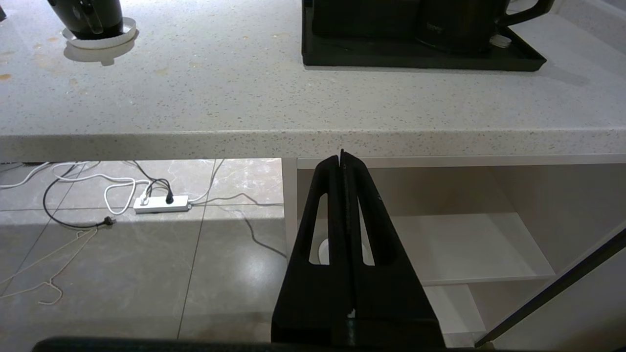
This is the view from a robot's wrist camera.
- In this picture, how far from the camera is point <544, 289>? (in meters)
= 0.669
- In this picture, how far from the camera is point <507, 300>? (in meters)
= 0.791
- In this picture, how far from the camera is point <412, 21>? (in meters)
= 0.483
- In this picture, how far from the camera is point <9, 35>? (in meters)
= 0.480
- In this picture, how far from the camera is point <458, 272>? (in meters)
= 0.640
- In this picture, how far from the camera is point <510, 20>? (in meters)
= 0.446
